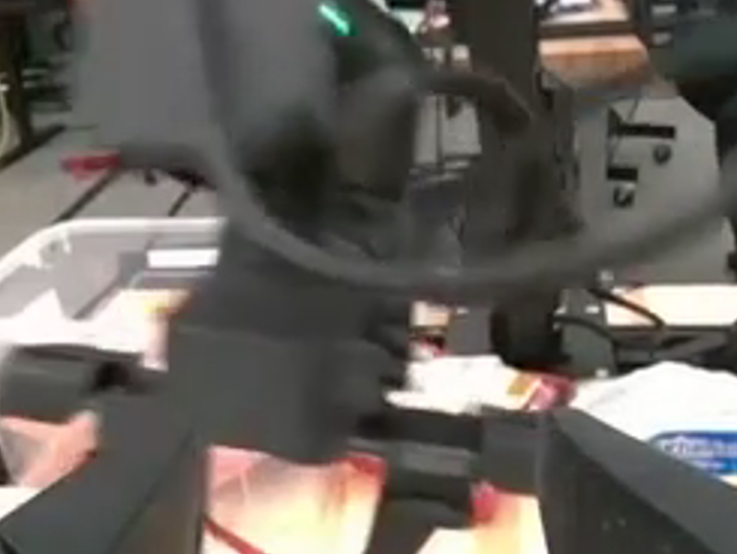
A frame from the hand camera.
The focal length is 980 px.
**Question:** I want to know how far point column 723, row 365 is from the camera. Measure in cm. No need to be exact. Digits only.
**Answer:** 73

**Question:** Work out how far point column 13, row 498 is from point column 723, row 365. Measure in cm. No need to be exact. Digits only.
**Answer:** 51

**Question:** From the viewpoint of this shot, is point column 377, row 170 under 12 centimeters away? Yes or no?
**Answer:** no

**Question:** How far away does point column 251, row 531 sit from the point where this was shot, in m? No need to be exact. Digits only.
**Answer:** 0.62

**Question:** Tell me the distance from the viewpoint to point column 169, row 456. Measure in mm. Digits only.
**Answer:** 92

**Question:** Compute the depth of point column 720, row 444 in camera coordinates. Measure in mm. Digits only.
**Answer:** 620

